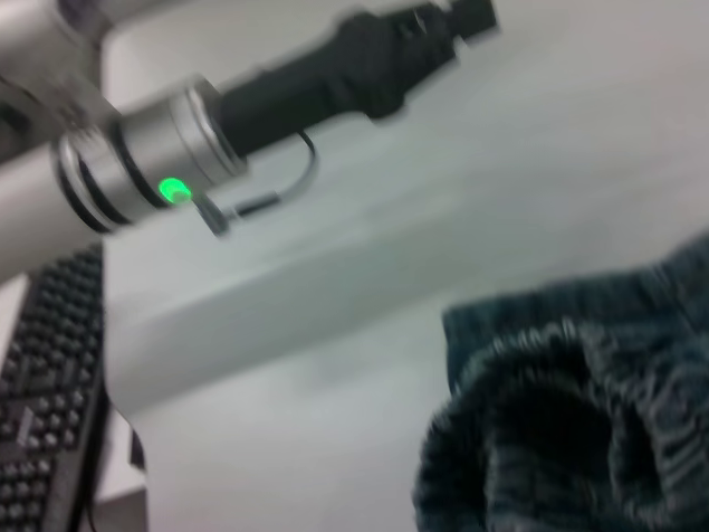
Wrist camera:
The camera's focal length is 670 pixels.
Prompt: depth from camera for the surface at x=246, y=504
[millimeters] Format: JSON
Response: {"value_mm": 334}

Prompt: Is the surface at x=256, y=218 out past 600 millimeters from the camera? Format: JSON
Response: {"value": false}

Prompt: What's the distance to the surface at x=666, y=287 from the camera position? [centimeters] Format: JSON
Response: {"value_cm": 32.0}

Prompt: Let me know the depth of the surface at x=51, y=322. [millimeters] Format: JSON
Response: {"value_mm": 452}

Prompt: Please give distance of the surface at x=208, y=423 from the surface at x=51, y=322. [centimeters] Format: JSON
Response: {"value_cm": 15.6}

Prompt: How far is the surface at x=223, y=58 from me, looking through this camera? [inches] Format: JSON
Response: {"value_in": 21.5}

